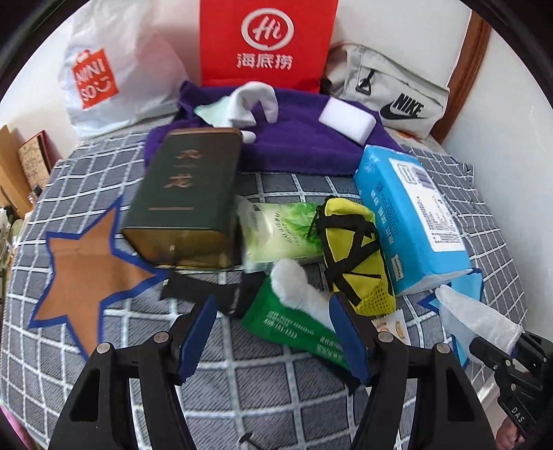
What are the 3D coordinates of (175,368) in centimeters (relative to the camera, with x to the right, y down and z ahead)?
(-3.5, 4.6, 6.1)

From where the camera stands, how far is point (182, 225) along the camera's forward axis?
119 millimetres

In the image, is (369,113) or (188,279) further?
(369,113)

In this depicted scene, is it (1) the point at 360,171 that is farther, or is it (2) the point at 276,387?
(1) the point at 360,171

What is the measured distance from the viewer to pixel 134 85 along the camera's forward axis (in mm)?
203

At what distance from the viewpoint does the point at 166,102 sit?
0.881 feet

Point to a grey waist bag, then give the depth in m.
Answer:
[390, 93], 0.310 m

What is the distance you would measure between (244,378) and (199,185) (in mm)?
139

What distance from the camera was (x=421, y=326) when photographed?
0.159 m

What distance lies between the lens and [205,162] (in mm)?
149

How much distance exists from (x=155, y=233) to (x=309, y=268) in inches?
4.96

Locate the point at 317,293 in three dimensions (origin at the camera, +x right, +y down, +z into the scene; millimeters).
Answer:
(32, 38, 148)

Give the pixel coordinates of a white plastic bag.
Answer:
[114,69]

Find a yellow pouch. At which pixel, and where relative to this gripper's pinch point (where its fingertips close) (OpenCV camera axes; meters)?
(355,256), offset (0.066, -0.022, 0.030)

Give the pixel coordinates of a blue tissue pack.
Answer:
(411, 218)

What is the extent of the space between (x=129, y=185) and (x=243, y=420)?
0.868 feet

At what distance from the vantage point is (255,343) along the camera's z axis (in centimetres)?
14.3

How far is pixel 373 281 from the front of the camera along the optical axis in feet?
0.486

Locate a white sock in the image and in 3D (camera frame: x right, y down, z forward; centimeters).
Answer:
(297, 287), at (1.6, 3.2, 14.2)

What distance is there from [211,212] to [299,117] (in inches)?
11.05

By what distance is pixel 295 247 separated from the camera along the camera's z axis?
169 mm

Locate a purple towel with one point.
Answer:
[303, 145]

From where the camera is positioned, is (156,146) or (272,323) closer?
(272,323)
